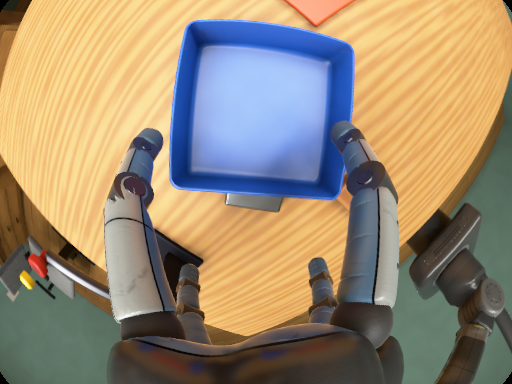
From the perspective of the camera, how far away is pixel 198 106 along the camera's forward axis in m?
0.171

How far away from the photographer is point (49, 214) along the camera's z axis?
23.9cm

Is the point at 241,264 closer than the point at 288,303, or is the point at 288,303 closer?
the point at 241,264

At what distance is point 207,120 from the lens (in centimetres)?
17.6

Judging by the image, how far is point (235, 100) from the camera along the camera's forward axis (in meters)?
0.172

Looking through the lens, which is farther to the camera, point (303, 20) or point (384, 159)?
point (384, 159)

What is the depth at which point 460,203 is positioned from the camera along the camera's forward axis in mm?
1287

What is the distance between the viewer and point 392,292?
36mm

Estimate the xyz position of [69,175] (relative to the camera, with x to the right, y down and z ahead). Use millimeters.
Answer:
(-316, -28, 207)

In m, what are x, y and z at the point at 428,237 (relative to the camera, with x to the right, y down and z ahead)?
(0.498, 0.131, 0.371)

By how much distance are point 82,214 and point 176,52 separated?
1.038 feet

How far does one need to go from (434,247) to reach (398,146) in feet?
1.157

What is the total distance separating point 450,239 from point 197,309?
57.3 centimetres

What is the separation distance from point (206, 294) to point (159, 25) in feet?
1.484

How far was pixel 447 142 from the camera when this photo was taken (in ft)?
0.689

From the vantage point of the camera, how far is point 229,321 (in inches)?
16.06

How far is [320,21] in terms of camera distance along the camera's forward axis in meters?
0.137

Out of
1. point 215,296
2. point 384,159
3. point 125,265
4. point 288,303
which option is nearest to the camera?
point 125,265

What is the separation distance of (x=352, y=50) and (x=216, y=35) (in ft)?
0.416

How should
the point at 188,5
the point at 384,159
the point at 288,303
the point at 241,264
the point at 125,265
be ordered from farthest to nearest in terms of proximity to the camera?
the point at 288,303 → the point at 241,264 → the point at 384,159 → the point at 188,5 → the point at 125,265

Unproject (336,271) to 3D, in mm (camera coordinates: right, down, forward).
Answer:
(159, 157, 328)

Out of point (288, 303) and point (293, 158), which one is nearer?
point (293, 158)

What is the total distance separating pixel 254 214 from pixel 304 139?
0.120 metres
